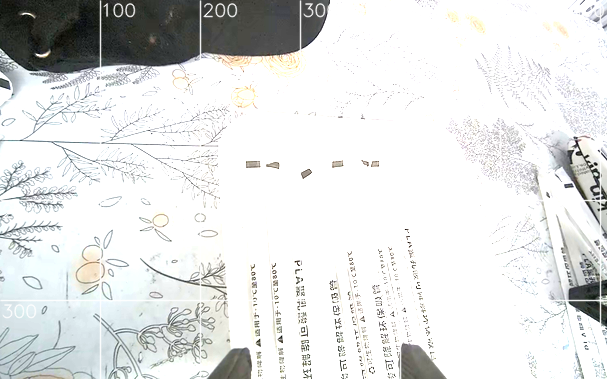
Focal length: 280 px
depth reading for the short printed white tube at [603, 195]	0.29 m.
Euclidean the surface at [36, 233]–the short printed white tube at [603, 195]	0.50 m.
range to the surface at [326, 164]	0.21 m.
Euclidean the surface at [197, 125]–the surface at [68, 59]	0.08 m.
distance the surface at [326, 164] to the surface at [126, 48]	0.15 m.
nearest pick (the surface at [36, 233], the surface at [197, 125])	The surface at [36, 233].
